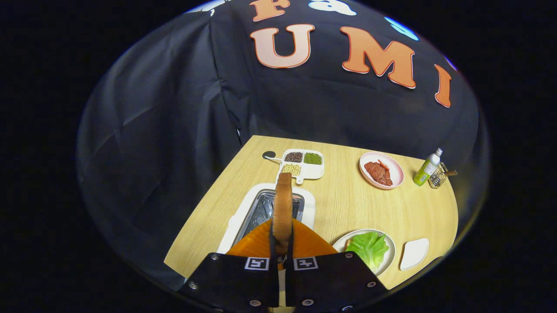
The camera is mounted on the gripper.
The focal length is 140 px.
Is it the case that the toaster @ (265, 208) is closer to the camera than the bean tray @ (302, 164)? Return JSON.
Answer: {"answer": true}
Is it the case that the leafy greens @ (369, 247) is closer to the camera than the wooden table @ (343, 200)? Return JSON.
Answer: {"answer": true}
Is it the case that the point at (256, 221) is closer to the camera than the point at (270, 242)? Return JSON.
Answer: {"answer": false}
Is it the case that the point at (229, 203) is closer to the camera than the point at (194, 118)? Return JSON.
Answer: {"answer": true}
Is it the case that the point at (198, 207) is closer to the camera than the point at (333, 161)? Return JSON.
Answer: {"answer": true}
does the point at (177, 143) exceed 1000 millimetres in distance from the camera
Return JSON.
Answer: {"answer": false}
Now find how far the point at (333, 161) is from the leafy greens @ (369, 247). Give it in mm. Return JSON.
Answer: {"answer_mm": 407}
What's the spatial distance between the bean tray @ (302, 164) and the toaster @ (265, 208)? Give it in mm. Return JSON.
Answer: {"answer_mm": 291}
